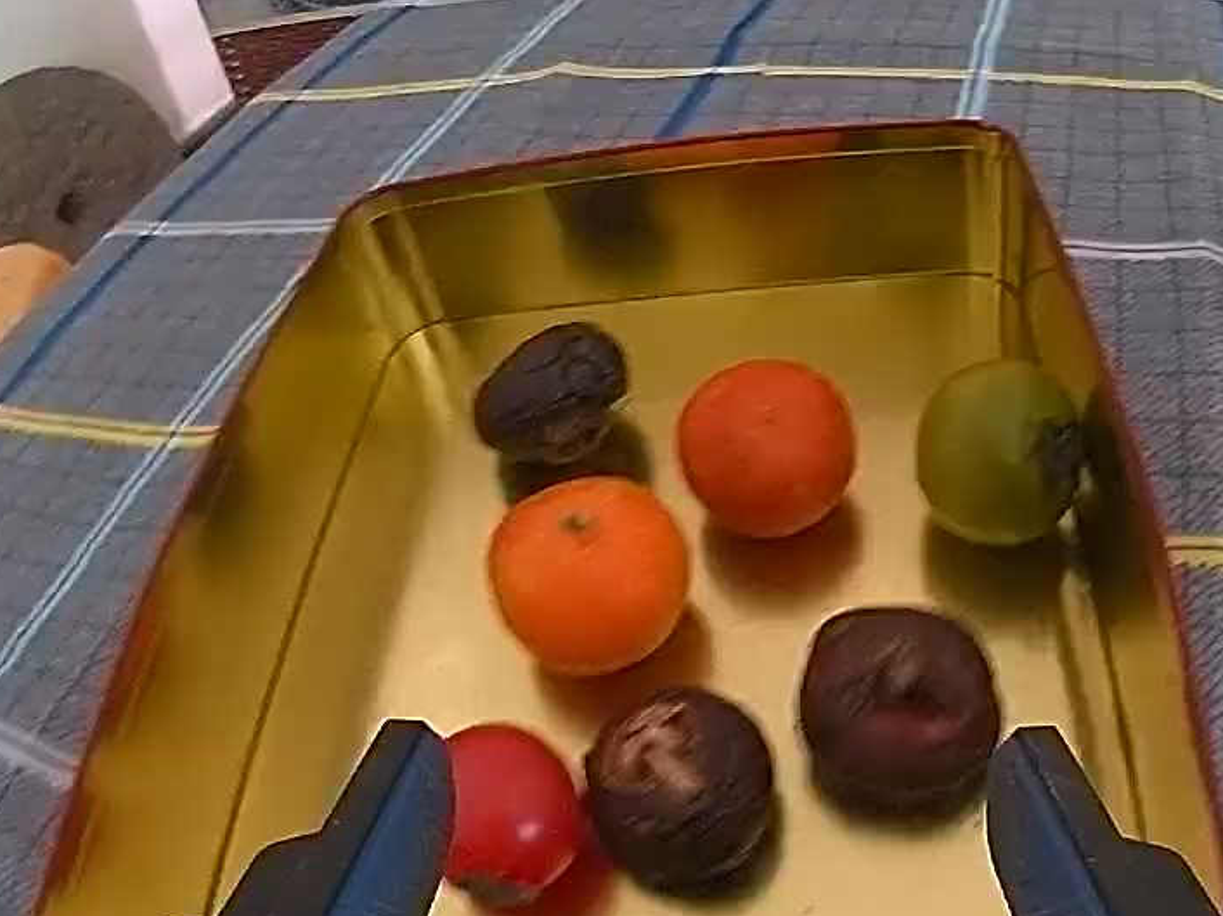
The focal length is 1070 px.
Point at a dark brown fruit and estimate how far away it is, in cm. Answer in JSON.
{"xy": [898, 700], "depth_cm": 17.5}
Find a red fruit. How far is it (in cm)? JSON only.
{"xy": [513, 793], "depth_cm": 16.7}
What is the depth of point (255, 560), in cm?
21.7
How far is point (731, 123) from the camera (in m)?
0.369
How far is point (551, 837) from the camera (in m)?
0.168
